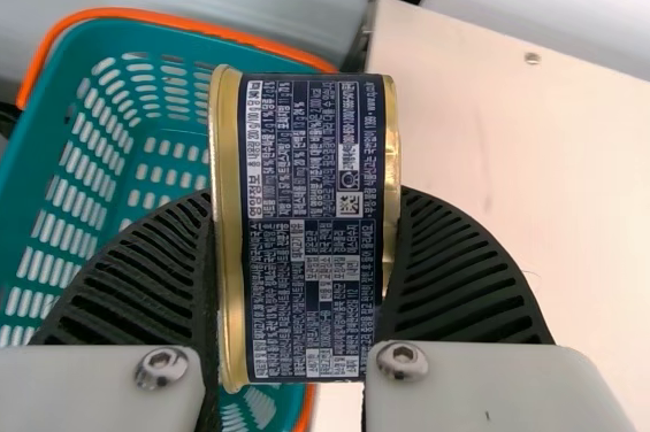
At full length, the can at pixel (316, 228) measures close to 8.2 cm.
